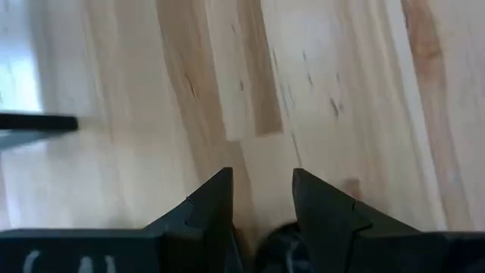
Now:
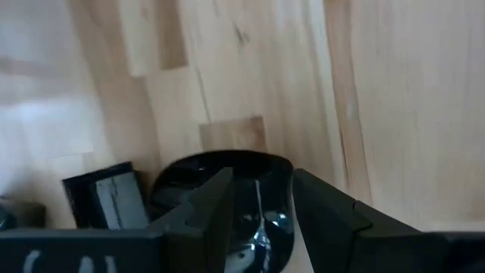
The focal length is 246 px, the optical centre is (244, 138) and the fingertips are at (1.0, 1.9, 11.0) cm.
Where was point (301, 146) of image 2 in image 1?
[400, 207]
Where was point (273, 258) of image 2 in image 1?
out of view
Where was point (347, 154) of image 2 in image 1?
[450, 216]
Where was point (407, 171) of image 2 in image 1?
out of view
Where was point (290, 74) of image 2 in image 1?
[386, 141]
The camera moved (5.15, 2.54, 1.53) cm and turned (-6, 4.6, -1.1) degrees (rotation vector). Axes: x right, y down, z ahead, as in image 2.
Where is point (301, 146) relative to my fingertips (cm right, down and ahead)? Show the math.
Same point in image 1: (400, 207)
Lens distortion: small
With the camera's turn undone = (400, 207) rotated by (6, -4.6, 1.1) degrees = (369, 180)
Shift in x = 369 - 301 = 68 px
Pixels from centre = 369 - 244 = 125 px
Depth = (focal length * move right - pixels from centre * move ahead) / shift = (246 * 5.15 - 125 * 1.53) / 68 = (1266.9 - 191.25) / 68 = 1075.65 / 68 = 15.8 cm
Right of the camera = (x - centre x) * depth / focal length = (301 - 244) * 15.8 / 246 = 3.7 cm
Down from the camera = (y - centre y) * depth / focal length = (146 - 138) * 15.8 / 246 = 0.5 cm
Offset = (right, down, depth) - fingertips = (3.7, 0.5, 15.8) - (1.0, 1.9, 11.0) = (2.7, -1.4, 4.8) cm
Is that point where the fingertips would close? no
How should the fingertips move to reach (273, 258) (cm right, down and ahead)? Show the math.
Same point in image 1: out of view, so can't triangulate
Depth: about 14.7 cm
Right of the camera = (x - centre x) * depth / focal length = (273 - 244) * 14.7 / 246 = 1.7 cm
Down from the camera = (y - centre y) * depth / focal length = (258 - 138) * 14.7 / 246 = 7.2 cm
Offset = (right, down, depth) - fingertips = (1.7, 7.2, 14.7) - (1.0, 1.9, 11.0) = (0.7, 5.3, 3.7) cm
Is that point where the fingertips would close? no
